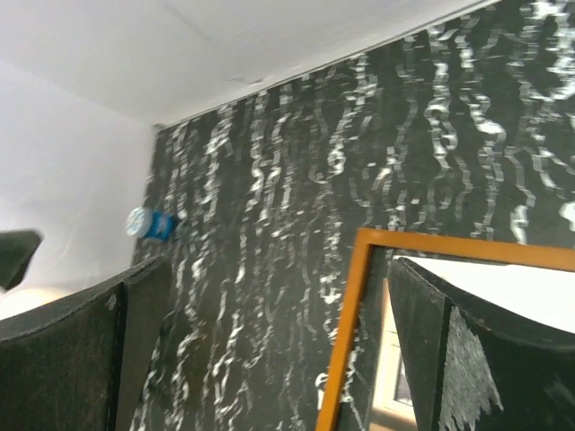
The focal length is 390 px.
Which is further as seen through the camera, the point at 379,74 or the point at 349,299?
the point at 379,74

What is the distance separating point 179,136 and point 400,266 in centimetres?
86.8

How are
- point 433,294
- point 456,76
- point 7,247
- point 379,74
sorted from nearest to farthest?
1. point 433,294
2. point 7,247
3. point 456,76
4. point 379,74

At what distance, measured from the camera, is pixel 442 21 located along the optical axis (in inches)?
21.02

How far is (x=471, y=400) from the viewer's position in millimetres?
80

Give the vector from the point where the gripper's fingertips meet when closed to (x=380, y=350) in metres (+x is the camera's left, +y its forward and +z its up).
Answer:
(-0.117, 0.318, -0.145)

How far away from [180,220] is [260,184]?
0.770 ft

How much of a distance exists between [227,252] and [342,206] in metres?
0.249

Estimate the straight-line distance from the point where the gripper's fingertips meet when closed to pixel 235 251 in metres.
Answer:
0.553

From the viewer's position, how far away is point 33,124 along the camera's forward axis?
826 mm

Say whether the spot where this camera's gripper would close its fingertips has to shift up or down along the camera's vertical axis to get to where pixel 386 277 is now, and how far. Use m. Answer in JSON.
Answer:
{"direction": "down", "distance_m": 0.059}

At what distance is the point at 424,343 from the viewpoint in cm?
10.8

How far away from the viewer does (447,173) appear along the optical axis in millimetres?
474

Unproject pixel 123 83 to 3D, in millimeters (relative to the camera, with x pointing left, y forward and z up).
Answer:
(349, 840, 281)

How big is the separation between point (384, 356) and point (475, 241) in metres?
0.172

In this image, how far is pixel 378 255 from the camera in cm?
50.7

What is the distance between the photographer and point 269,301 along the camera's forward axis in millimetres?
613

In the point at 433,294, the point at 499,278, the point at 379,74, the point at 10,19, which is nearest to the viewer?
the point at 433,294

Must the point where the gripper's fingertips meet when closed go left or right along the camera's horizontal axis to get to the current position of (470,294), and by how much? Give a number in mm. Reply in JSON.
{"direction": "right", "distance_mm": 52}

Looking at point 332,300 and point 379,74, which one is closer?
point 332,300

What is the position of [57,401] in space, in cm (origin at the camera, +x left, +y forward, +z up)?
(4.6, 7.9, -3.8)

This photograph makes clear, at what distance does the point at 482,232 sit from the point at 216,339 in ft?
1.508

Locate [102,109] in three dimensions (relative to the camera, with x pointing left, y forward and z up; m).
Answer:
(0.440, 0.939, 0.254)

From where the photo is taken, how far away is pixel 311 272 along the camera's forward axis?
0.573 meters

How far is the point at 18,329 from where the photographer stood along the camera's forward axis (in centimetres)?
8.0

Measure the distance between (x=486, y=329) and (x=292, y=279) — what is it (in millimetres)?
524

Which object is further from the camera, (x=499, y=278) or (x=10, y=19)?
(x=10, y=19)
